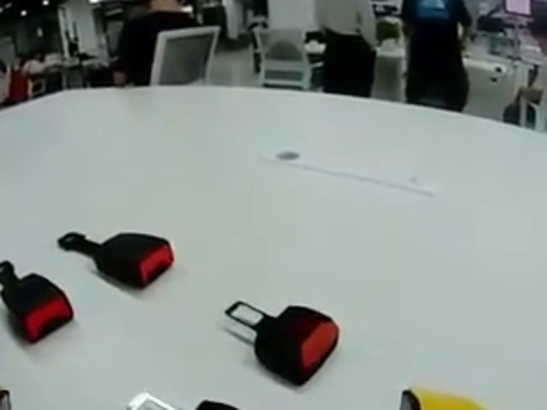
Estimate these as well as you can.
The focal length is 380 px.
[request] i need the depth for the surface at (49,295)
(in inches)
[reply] The surface at (49,295) sits about 10.8 in away.
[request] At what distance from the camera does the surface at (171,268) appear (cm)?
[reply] 36.8 cm or so.
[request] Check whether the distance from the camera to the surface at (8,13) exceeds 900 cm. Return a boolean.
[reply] False
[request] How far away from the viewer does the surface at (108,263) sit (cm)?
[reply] I'd estimate 33.7 cm.
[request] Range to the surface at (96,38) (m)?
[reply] Somewhere near 5.360 m.
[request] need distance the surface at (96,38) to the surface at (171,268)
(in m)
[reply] My estimate is 6.346 m.
